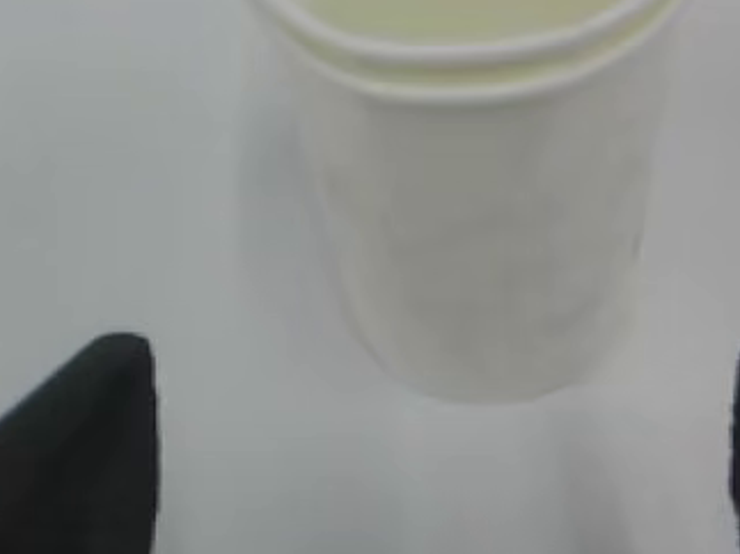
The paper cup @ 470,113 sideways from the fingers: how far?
Close to 0.003 metres right.
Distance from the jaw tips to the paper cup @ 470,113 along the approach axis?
About 0.028 metres.
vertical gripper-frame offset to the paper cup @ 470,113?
Around 0.028 metres up, I think.
